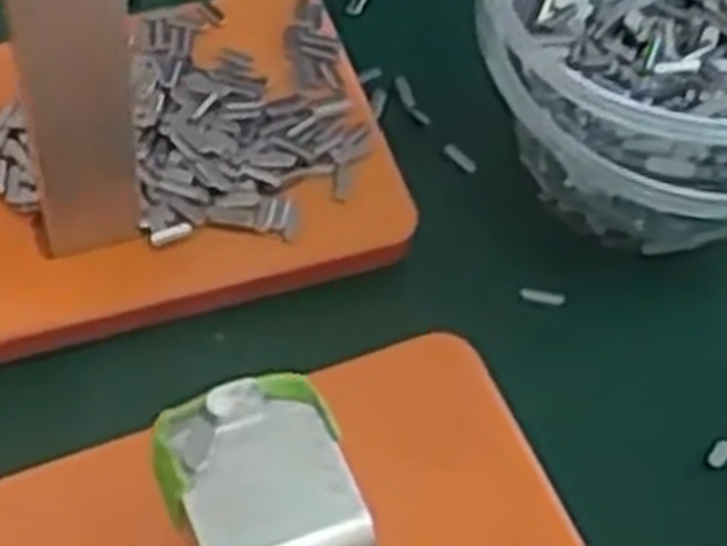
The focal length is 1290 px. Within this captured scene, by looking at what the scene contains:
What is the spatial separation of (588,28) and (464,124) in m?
0.044

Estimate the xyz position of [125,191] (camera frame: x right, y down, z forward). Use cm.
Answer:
(-6.3, -2.2, 34.0)

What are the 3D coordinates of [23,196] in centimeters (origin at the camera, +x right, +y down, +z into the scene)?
(-9.3, -2.1, 34.5)

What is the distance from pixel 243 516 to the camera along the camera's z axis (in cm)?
19.1

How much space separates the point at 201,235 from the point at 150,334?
3.0 cm

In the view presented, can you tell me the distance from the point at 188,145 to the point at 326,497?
179 millimetres

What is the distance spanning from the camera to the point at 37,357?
336 mm

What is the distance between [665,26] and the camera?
367mm

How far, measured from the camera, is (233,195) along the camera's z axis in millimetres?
350

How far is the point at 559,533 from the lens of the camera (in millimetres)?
309

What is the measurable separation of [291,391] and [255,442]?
0.42 inches

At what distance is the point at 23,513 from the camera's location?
0.303 metres

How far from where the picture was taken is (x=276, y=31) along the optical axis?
0.382 meters

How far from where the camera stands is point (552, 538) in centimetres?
30.8

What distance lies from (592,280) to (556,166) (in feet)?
0.109

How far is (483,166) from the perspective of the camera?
0.381 m

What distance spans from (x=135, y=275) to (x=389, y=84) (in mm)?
108

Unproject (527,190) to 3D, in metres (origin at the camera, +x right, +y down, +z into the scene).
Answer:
(0.046, -0.024, 0.379)
